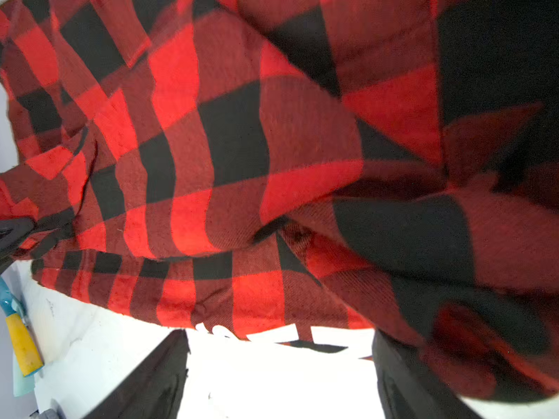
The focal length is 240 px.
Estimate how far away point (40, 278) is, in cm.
29.7
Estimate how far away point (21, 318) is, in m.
0.417
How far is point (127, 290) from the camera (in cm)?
21.1
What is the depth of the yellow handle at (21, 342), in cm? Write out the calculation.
Real size ≈ 9.9 cm
Edge pixels: (11, 315), (33, 371)
Apparent size = √((33 - 11)² + (371 - 315)²) = 60 px
Depth = focal length · real size / apparent size = 240 · 9.9 / 60 = 39.6 cm
